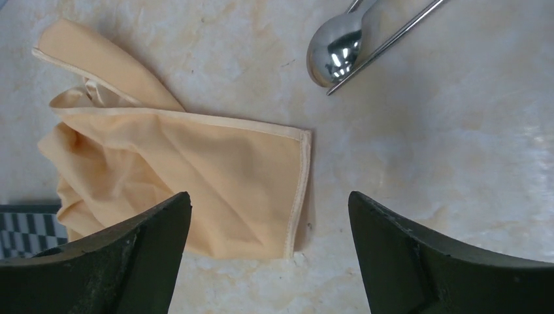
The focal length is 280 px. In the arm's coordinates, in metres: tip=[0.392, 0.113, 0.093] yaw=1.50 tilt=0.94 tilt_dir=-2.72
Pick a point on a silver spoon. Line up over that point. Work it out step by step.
Silver spoon: at (335, 42)
Spot straight below the gripper: (326, 180)
Gap right in the picture ≈ 0.009 m
Gap up in the picture ≈ 0.098 m
Picture right, in the arm's axes = (cos(yaw), sin(yaw)) = (cos(1.50), sin(1.50)) = (0.071, 0.997)
Picture up, in the arm's axes = (-sin(yaw), cos(yaw)) = (-0.997, 0.071)
Move = gap right * picture right + gap up * picture up = 0.009 * (0.071, 0.997) + 0.098 * (-0.997, 0.071) = (-0.097, 0.016) m
Target = tip + move = (0.392, 0.113) + (-0.097, 0.016) = (0.295, 0.129) m
Distance to move = sqrt((-0.097)^2 + 0.016^2) = 0.098 m
Lined up to begin with (within 0.02 m)? 0.098 >= 0.02, so no
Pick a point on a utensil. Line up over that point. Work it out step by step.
Utensil: at (377, 52)
Spot straight below the gripper: (326, 180)
Gap right in the picture ≈ 0.037 m
Gap up in the picture ≈ 0.088 m
Picture right, in the arm's axes = (cos(yaw), sin(yaw)) = (cos(1.50), sin(1.50)) = (0.071, 0.997)
Picture up, in the arm's axes = (-sin(yaw), cos(yaw)) = (-0.997, 0.071)
Move = gap right * picture right + gap up * picture up = 0.037 * (0.071, 0.997) + 0.088 * (-0.997, 0.071) = (-0.085, 0.043) m
Target = tip + move = (0.392, 0.113) + (-0.085, 0.043) = (0.307, 0.156) m
Distance to move = sqrt((-0.085)^2 + 0.043^2) = 0.095 m
Lined up to begin with (within 0.02 m)? 0.095 >= 0.02, so no
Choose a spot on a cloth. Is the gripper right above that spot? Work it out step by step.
Cloth: at (135, 150)
Spot straight below the gripper: (326, 180)
Gap right in the picture ≈ -0.168 m
Gap up in the picture ≈ 0.019 m
Picture right, in the arm's axes = (cos(yaw), sin(yaw)) = (cos(1.50), sin(1.50)) = (0.071, 0.997)
Picture up, in the arm's axes = (-sin(yaw), cos(yaw)) = (-0.997, 0.071)
Move = gap right * picture right + gap up * picture up = -0.168 * (0.071, 0.997) + 0.019 * (-0.997, 0.071) = (-0.031, -0.166) m
Target = tip + move = (0.392, 0.113) + (-0.031, -0.166) = (0.361, -0.053) m
Distance to move = sqrt((-0.031)^2 + (-0.166)^2) = 0.169 m
Lined up (within 0.02 m)? 0.169 >= 0.02, so no
